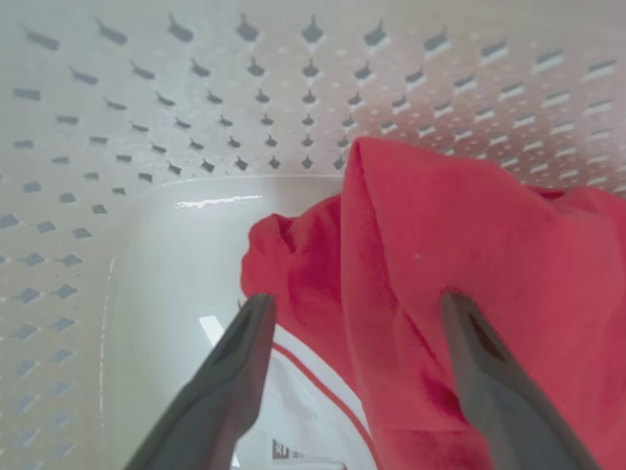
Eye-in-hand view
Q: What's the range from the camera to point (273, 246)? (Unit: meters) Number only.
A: 0.128
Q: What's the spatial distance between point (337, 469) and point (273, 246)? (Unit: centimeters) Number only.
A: 10.7
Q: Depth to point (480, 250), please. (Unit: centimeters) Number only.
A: 8.8
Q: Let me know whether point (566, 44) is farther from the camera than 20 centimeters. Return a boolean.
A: False
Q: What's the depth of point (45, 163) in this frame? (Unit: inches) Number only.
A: 5.2
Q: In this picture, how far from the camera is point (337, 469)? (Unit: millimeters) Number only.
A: 173
